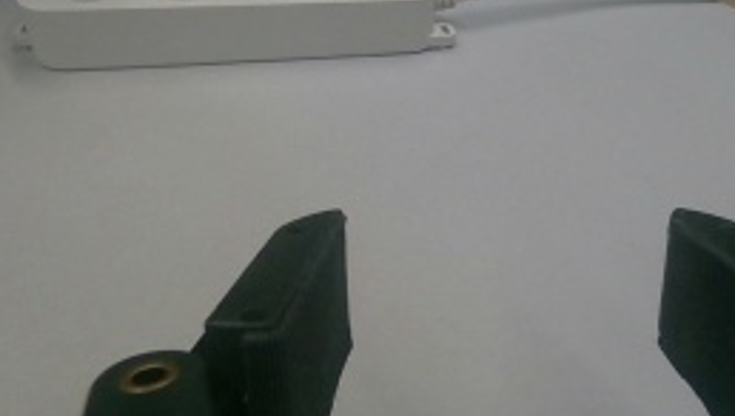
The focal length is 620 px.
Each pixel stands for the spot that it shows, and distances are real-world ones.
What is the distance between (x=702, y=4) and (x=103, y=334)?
42.8cm

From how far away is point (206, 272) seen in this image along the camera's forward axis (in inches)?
8.54

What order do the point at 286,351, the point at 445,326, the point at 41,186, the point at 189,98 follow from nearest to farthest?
1. the point at 286,351
2. the point at 445,326
3. the point at 41,186
4. the point at 189,98

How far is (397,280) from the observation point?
0.702 ft

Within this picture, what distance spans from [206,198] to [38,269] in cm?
6.0

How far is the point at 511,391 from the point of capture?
18.0cm

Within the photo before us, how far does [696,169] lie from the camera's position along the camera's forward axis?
0.873 ft

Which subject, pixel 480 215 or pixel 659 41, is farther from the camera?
pixel 659 41

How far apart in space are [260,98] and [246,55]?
3.6cm

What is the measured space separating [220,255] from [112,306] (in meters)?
0.037

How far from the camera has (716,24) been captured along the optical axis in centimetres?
38.9

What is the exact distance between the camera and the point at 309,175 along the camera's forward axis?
258mm

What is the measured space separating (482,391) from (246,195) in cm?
12.1

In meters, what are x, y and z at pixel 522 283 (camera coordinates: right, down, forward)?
(0.055, 0.027, 0.212)

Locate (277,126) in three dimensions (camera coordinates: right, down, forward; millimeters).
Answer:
(-39, -36, 285)

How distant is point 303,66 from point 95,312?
0.170 m

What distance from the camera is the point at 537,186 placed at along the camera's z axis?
10.02 inches

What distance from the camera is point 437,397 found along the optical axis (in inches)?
7.04

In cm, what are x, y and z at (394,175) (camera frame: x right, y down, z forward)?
(1.2, -1.4, 25.8)

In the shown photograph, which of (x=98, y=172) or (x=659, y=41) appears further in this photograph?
(x=659, y=41)

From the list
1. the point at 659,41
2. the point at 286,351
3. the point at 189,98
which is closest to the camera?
the point at 286,351

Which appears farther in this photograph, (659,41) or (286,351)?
(659,41)

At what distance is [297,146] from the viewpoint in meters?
0.272
